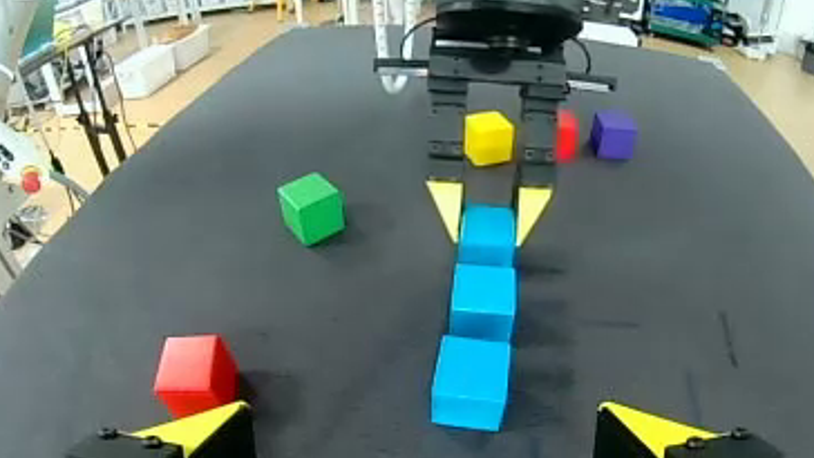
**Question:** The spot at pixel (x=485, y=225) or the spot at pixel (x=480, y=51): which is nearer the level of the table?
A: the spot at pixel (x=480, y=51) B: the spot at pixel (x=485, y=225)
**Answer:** B

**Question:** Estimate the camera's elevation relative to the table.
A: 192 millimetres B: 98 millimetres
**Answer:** A

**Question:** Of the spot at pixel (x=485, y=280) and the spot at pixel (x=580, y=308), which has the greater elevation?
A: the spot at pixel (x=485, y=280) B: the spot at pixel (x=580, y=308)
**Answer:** A

